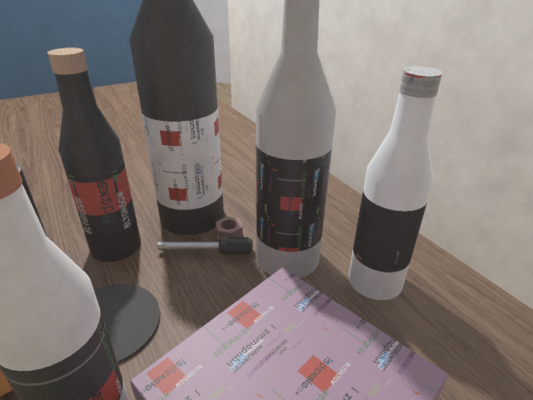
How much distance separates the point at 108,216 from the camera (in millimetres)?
422

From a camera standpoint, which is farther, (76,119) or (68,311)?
(76,119)

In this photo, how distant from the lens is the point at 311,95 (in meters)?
0.331

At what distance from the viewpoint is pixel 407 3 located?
0.613 meters

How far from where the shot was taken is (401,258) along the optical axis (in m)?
0.380

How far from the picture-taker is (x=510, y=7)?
48.7 centimetres

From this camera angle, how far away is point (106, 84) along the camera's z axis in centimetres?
104.0

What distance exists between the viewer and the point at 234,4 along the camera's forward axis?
1092mm

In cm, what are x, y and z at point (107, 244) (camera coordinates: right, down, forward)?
(-18.3, 5.1, 44.0)

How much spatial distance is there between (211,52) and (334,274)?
280mm

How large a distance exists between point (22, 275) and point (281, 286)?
0.725 ft

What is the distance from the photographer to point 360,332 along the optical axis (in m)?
0.319

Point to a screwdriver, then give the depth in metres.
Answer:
(222, 246), 0.456 metres

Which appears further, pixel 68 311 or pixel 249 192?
pixel 249 192

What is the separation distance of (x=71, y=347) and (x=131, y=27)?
98.3cm

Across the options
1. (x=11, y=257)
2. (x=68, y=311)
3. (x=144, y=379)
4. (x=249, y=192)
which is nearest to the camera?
(x=11, y=257)

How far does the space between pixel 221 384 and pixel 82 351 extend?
103mm

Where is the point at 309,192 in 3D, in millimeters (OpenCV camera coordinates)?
(42, -7, 375)
